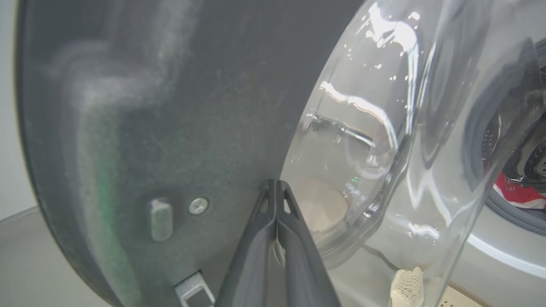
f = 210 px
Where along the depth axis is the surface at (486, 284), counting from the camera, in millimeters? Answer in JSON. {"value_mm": 398}
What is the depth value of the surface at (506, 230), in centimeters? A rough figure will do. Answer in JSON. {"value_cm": 37}
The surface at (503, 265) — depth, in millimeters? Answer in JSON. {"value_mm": 390}
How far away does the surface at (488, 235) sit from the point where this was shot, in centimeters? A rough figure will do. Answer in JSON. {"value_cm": 39}
